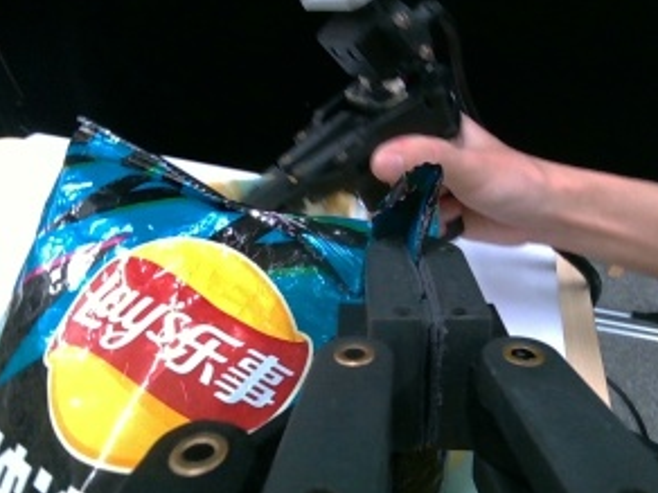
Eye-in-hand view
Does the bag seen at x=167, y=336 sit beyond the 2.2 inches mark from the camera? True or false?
True

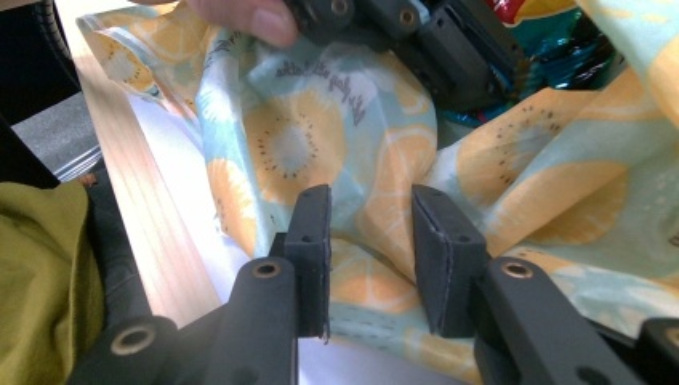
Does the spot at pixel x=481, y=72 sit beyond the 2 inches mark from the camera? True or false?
True

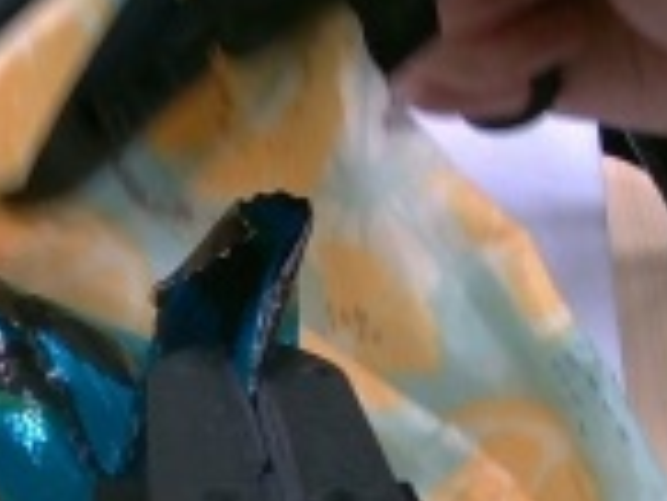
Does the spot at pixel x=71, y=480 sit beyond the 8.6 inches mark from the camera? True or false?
False

